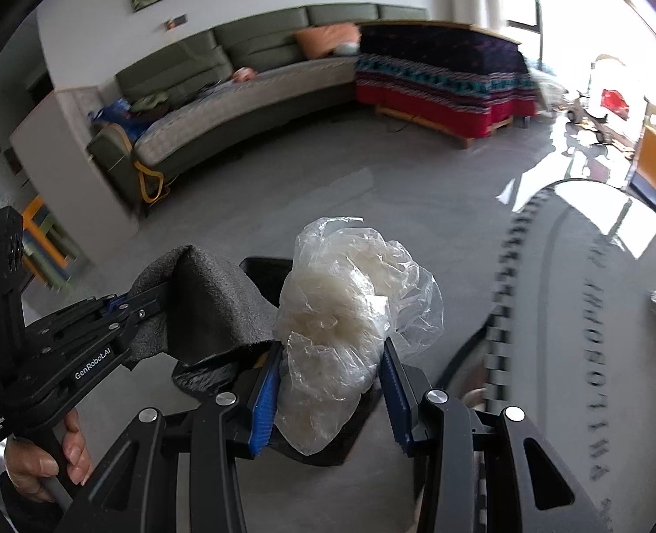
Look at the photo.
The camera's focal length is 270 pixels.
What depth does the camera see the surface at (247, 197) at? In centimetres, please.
117.2 cm
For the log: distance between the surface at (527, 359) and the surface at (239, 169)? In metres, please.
1.516 m
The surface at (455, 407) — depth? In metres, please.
0.065 m
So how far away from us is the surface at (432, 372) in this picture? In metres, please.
0.568 m
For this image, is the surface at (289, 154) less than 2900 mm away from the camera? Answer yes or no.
Yes
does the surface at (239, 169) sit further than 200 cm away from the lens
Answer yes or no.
No
